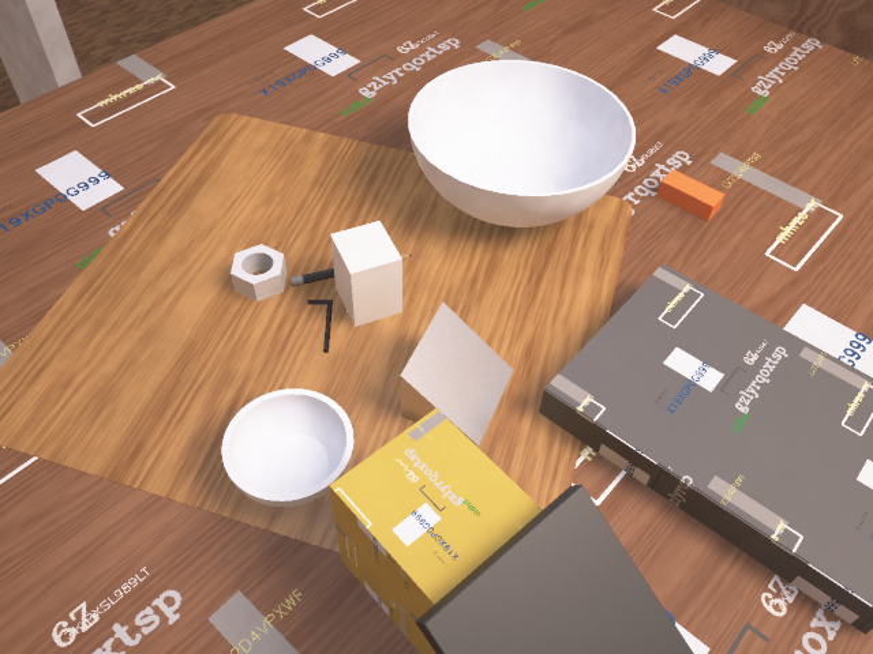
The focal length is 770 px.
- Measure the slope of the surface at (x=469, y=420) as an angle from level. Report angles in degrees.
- 39 deg
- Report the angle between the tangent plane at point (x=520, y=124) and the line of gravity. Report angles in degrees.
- 42 deg
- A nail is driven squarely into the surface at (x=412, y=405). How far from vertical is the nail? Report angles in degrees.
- 90 deg
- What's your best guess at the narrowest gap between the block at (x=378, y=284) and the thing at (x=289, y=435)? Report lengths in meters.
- 0.09 metres
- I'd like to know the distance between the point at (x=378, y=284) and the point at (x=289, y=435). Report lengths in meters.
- 0.13 metres
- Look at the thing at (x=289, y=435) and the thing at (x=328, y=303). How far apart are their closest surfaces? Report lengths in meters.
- 0.06 metres
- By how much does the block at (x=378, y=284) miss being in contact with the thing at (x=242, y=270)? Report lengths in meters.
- 0.04 metres
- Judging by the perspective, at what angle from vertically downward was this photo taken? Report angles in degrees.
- 40 deg
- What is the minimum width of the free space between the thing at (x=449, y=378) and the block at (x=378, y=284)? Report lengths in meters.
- 0.04 metres
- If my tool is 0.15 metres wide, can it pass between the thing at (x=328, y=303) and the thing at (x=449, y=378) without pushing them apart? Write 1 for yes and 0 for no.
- 0
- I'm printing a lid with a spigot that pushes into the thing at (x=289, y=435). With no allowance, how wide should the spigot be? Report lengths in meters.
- 0.07 metres
